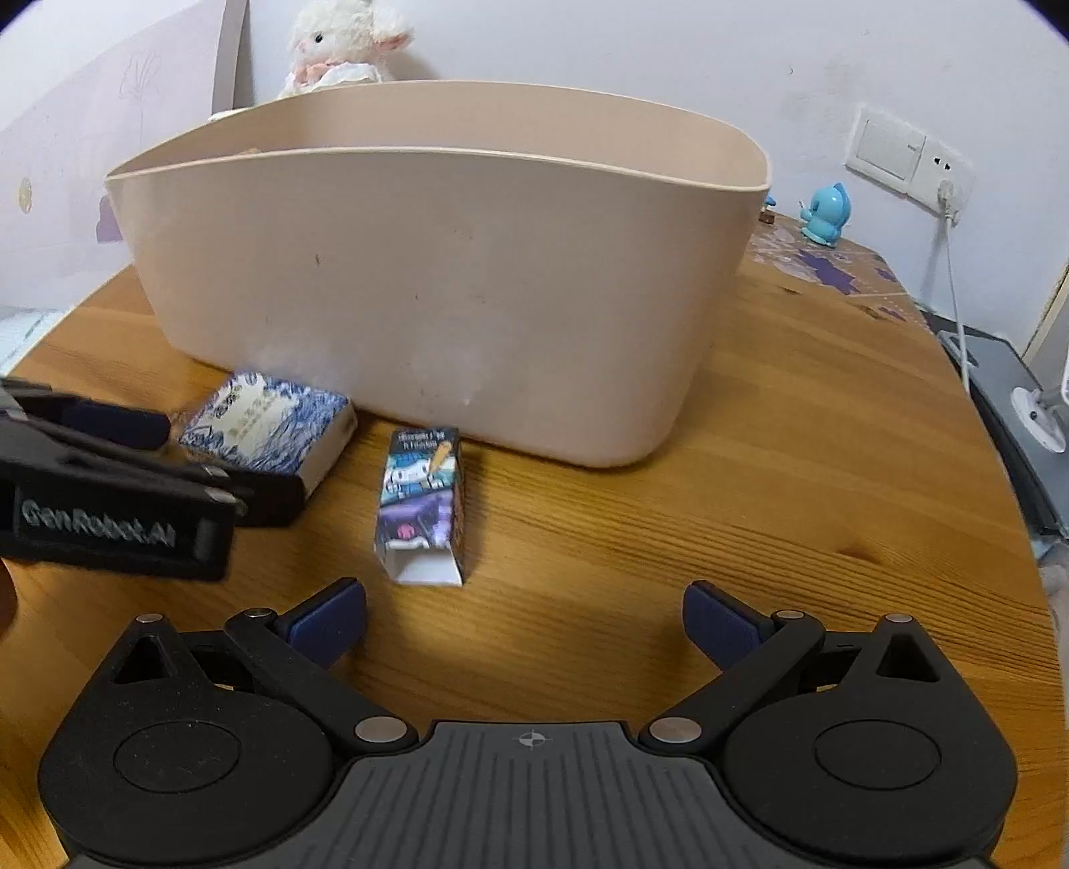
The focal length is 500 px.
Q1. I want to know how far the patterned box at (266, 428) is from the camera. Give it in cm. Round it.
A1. Approximately 17 cm.

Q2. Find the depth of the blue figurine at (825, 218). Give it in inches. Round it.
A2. Roughly 16 in from the viewpoint.

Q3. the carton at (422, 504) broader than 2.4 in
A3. No.

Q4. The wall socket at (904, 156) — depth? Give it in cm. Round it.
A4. I'd estimate 36 cm.

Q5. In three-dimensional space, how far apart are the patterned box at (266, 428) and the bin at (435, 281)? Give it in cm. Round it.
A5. Estimated: 9 cm.

